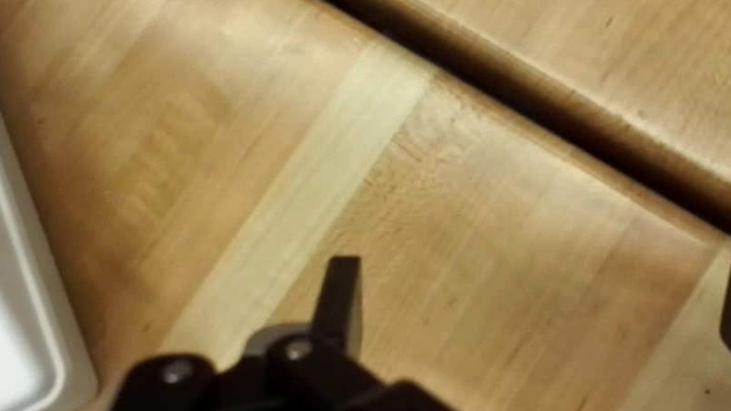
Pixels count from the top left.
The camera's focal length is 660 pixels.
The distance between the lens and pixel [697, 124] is 20.3 cm.
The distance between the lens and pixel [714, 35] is 20.6 cm.
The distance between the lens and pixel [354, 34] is 24.2 cm.
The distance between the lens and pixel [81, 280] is 25.2 cm.
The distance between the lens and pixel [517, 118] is 22.1 cm.
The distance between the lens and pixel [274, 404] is 11.0 cm.
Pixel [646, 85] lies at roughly 21.0 cm from the camera.
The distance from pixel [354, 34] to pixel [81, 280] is 13.4 cm.
